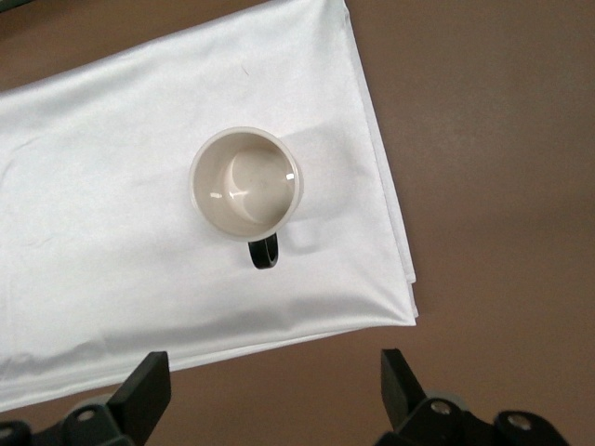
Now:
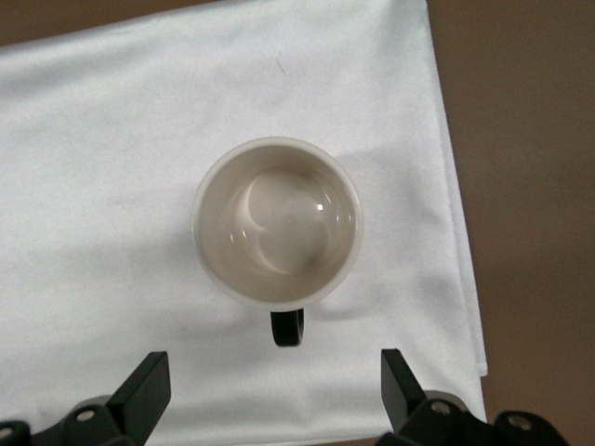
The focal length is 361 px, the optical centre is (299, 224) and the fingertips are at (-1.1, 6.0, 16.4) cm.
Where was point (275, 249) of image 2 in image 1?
[255, 206]
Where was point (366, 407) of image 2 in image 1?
[329, 313]
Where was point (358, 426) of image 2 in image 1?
[324, 326]
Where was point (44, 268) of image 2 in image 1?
[92, 237]
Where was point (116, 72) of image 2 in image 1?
[126, 88]
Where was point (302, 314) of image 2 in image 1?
[274, 247]
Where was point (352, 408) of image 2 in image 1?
[319, 314]
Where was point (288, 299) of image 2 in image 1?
[260, 233]
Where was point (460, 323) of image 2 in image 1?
[390, 246]
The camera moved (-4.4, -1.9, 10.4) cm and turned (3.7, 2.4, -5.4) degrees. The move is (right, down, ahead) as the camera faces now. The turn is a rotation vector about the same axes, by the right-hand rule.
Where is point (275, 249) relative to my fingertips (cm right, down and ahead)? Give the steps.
In image 1: (255, 206)
Lens distortion: small
Corrected for the turn = (255, 206) rotated by (-3.7, -2.4, 5.4) degrees = (240, 224)
Disparity in x = 240 - 275 = -35 px
Pixels from centre = 240 - 299 = -59 px
Depth = (focal length * move right - pixels from centre * move ahead) / disparity = (361 * (-4.4) - (-59) * 10.4) / (-35) = (-1588.4 - (-613.6)) / (-35) = -974.8 / (-35) = 27.9 cm
Right of the camera = (x - centre x) * depth / focal length = (275 - 299) * 27.9 / 361 = -1.9 cm
Down from the camera = (y - centre y) * depth / focal length = (249 - 224) * 27.9 / 361 = 1.9 cm
Offset = (right, down, depth) - fingertips = (-1.9, 1.9, 27.9) - (-1.1, 6.0, 16.4) = (-0.8, -4.1, 11.5) cm
Would the fingertips close on that exact spot? no
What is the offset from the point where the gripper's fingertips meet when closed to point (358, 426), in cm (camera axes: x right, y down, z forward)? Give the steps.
In image 1: (324, 326)
Lens distortion: small
Corrected for the turn = (324, 326) rotated by (-3.7, -2.4, 5.4) degrees = (298, 353)
Disparity in y = 353 - 426 = -73 px
Pixels from centre = 353 - 224 = 129 px
Depth = (focal length * move down - pixels from centre * move ahead) / disparity = (361 * (-1.9) - 129 * 10.4) / (-73) = (-685.9 - 1341.6) / (-73) = -2027.5 / (-73) = 27.8 cm
Right of the camera: about 4.6 cm
Down from the camera: about 15.7 cm
Offset = (right, down, depth) - fingertips = (4.6, 15.7, 27.8) - (-1.1, 6.0, 16.4) = (5.7, 9.7, 11.4) cm
Would the fingertips close on that exact spot? no
